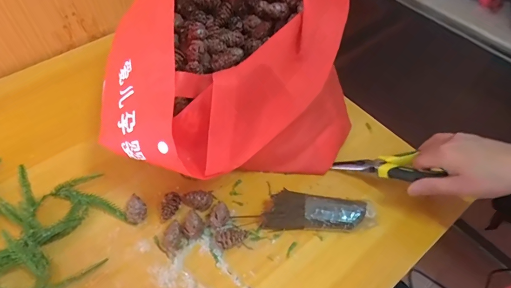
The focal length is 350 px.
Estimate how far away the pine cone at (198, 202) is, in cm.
42.5
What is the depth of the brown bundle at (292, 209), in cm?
41.9
